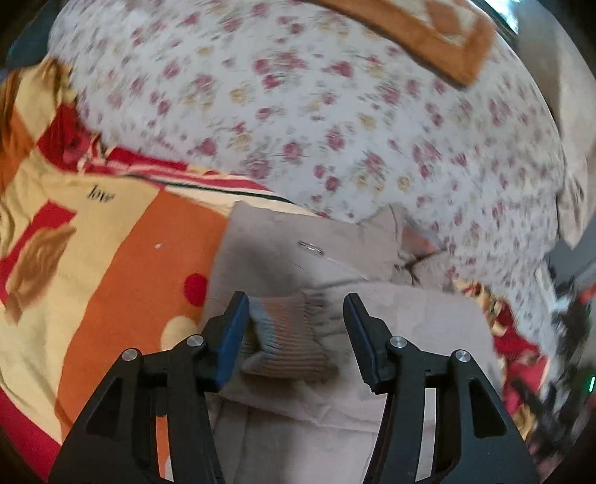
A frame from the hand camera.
quick q: the orange-and-red blanket at (123, 268) under 0.3 m from the cam? Answer: Yes
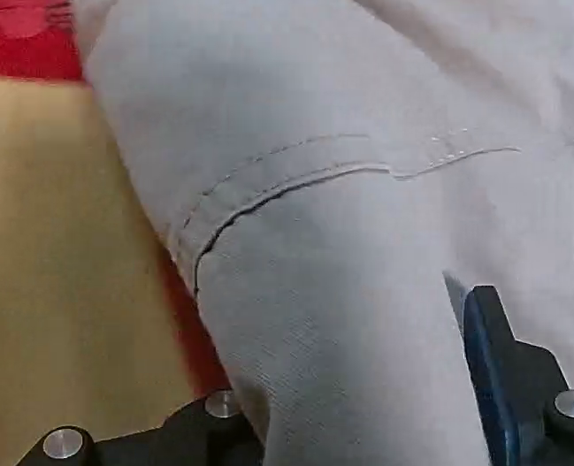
quick q: point (49, 151) under 0.45 m from the cam? Answer: Yes
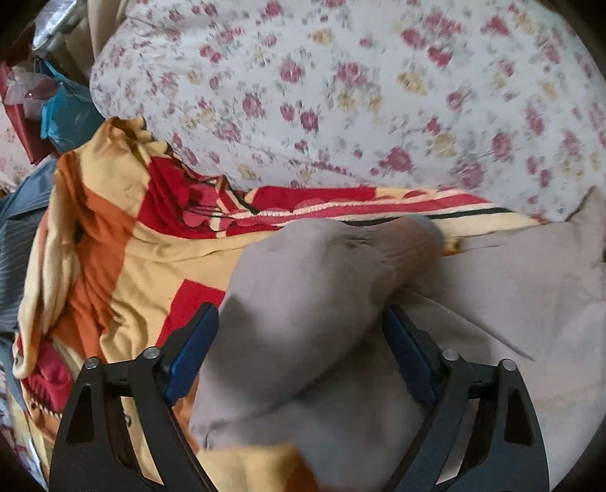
quick q: the blanket at (151, 234) under 0.3 m from the cam? Answer: Yes
